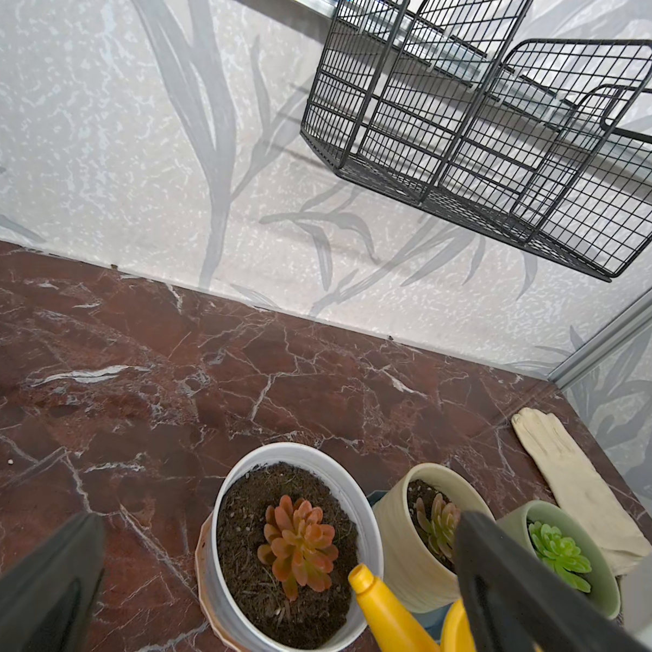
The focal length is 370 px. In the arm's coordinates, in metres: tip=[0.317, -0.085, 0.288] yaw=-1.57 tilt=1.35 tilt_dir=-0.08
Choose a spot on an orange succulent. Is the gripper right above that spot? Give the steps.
Orange succulent: at (296, 551)
Where the gripper would land: below the picture
Gap right in the picture ≈ 0.078 m
Gap up in the picture ≈ 0.062 m
Picture right, in the arm's axes = (cos(yaw), sin(yaw)) = (cos(-1.57), sin(-1.57)) = (0.001, -1.000)
Picture up, in the arm's axes = (-sin(yaw), cos(yaw)) = (1.000, 0.001)
Move = gap right * picture right + gap up * picture up = 0.078 * (0.001, -1.000) + 0.062 * (1.000, 0.001) = (0.062, -0.078) m
Goal = tip + move = (0.317, -0.085) + (0.062, -0.078) = (0.379, -0.163) m
Distance to move = sqrt(0.062^2 + (-0.078)^2) = 0.100 m
Lined up (within 0.02 m)? 0.100 >= 0.02, so no
